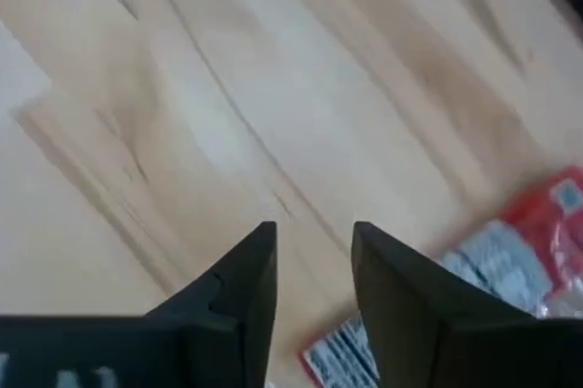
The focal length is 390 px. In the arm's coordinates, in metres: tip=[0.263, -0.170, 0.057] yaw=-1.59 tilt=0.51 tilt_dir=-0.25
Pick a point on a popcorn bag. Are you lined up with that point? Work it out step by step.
Popcorn bag: pixel (549, 256)
Spot straight below the gripper: (286, 235)
Gap right in the image: about 0.114 m
Gap up in the image: about -0.009 m
Image right, in the arm's axes = (cos(yaw), sin(yaw)) = (cos(-1.59), sin(-1.59)) = (-0.019, -1.000)
Image up, in the arm's axes = (-sin(yaw), cos(yaw)) = (1.000, -0.019)
Move = gap right * image right + gap up * image up = 0.114 * (-0.019, -1.000) + (-0.009) * (1.000, -0.019) = (-0.011, -0.114) m
Target = tip + move = (0.263, -0.170) + (-0.011, -0.114) = (0.252, -0.284) m
Distance to move = sqrt((-0.011)^2 + (-0.114)^2) = 0.115 m
Lined up (within 0.02 m)? 0.115 >= 0.02, so no
